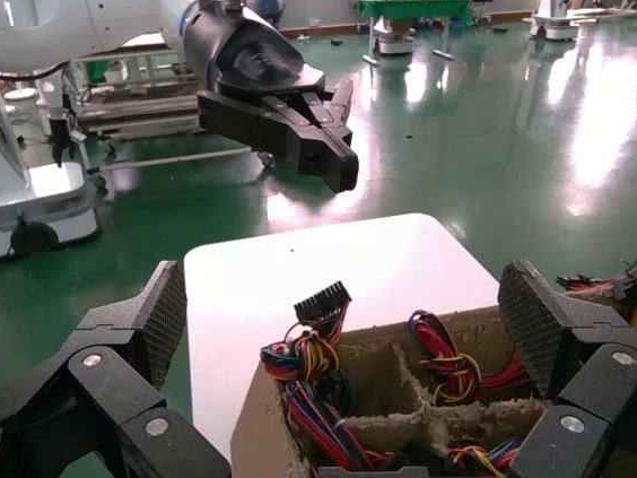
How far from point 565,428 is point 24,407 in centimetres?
9.2

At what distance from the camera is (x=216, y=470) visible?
7.2cm

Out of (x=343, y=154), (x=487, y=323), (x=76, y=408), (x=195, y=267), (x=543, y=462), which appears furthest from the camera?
(x=195, y=267)

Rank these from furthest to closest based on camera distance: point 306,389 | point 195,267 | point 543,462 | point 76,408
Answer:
point 195,267
point 306,389
point 76,408
point 543,462

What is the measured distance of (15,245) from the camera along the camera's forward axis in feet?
6.205

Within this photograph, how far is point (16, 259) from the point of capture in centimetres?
192.8

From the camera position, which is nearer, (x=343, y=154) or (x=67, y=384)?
(x=67, y=384)

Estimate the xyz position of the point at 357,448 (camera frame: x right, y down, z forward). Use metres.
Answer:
(0.027, 0.146, 0.341)

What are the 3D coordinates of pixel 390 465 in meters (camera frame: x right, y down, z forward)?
(0.051, 0.161, 0.348)

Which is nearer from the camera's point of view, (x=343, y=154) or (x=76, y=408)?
(x=76, y=408)

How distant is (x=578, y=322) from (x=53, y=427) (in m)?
0.113

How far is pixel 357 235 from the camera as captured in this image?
1.018 meters

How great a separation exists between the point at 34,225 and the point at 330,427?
1928 mm

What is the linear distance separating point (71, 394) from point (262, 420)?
28.3 cm

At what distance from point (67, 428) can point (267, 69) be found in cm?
26.8

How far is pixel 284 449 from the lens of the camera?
321 mm

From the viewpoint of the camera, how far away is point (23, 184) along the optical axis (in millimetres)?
1764

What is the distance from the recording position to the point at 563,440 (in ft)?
0.249

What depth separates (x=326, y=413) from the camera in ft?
1.140

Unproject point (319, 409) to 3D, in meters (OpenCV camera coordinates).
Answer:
(0.000, 0.120, 0.344)

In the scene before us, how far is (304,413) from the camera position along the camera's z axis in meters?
0.339

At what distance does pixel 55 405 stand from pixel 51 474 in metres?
0.014

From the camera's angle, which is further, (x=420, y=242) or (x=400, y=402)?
(x=420, y=242)
